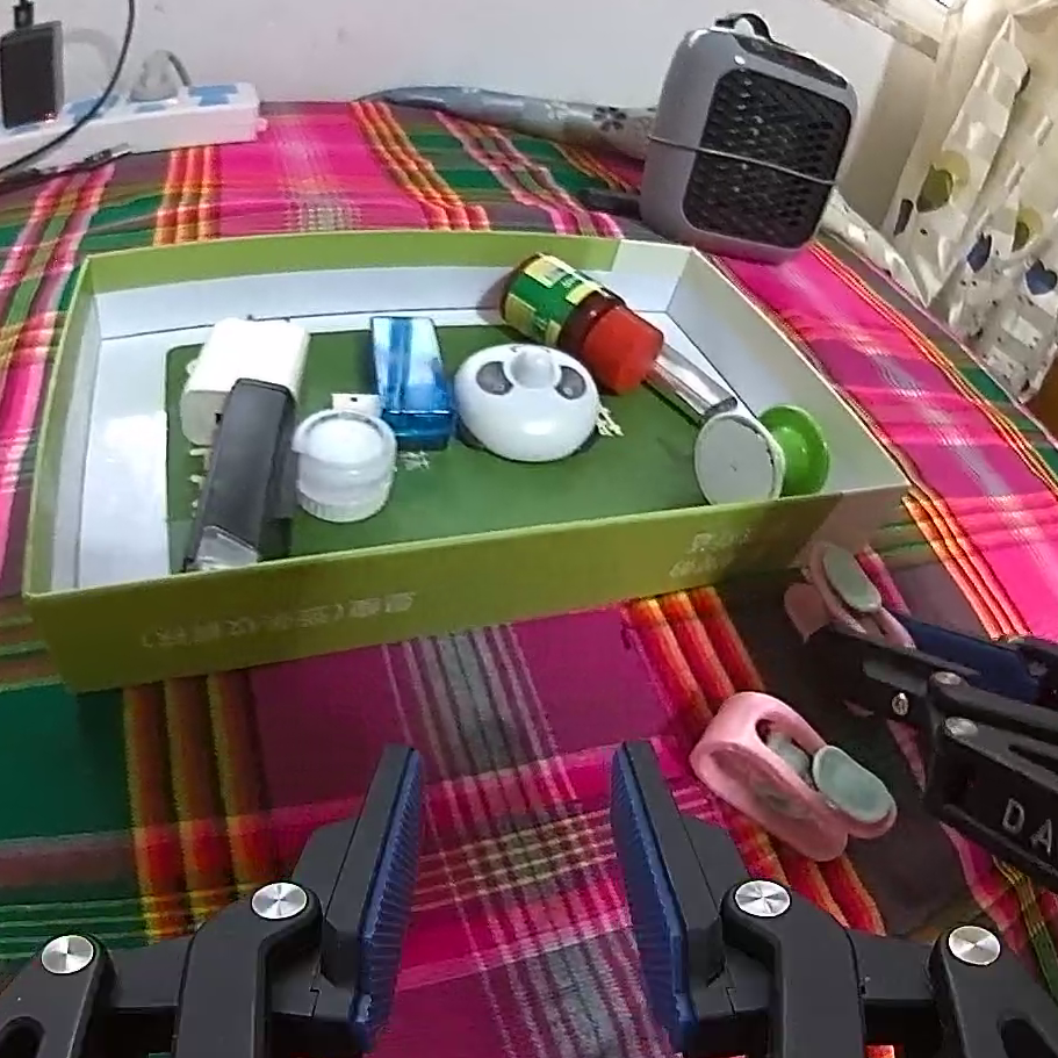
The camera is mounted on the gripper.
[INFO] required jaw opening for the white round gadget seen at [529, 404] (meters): 0.044
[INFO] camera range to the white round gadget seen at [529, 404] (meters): 0.208
